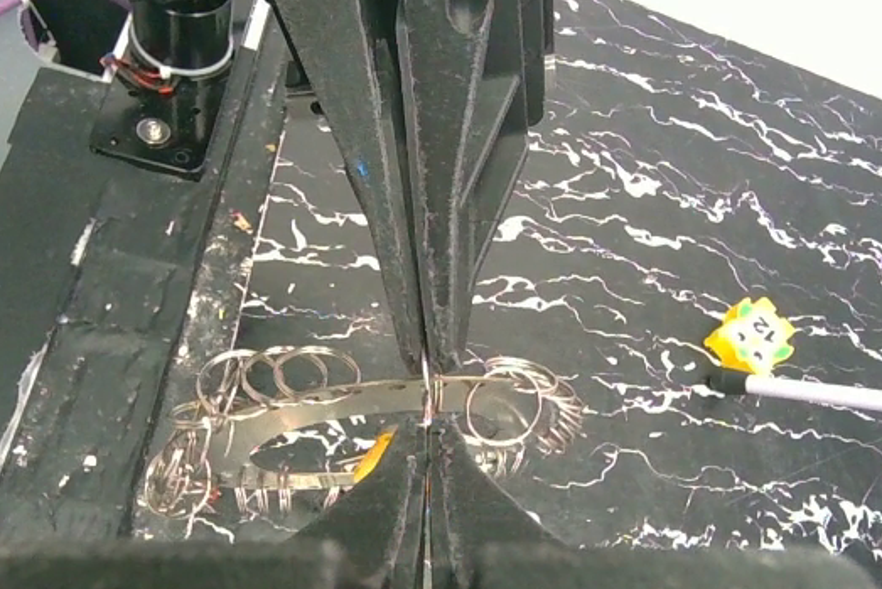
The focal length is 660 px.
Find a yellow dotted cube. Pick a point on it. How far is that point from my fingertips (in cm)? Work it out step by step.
Where the fingertips would meet: pixel (429, 432), depth ≈ 14.9 cm
Yellow dotted cube: pixel (751, 336), depth ≈ 50.4 cm
Ahead = object depth - fingertip depth = 50.4 - 14.9 = 35.5 cm
Right of the fingertips ≈ 24.3 cm
Down from the fingertips ≈ -2.6 cm
Distance = √(ahead² + right² + down²) = √(35.5² + 24.3² + (-2.6)²) = 43.1 cm
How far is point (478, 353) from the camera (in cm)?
44.2
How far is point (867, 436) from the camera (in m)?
0.53
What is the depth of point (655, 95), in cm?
61.3
